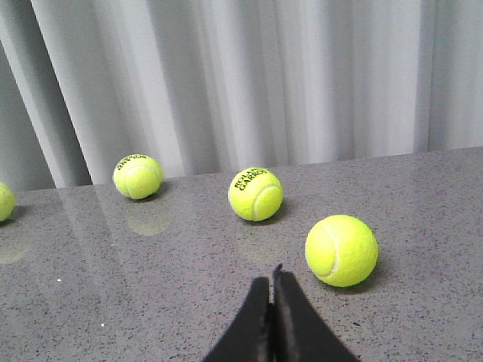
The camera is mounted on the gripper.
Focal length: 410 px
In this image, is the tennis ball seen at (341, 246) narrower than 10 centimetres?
yes
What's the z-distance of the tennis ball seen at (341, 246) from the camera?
Depth: 0.363 metres.
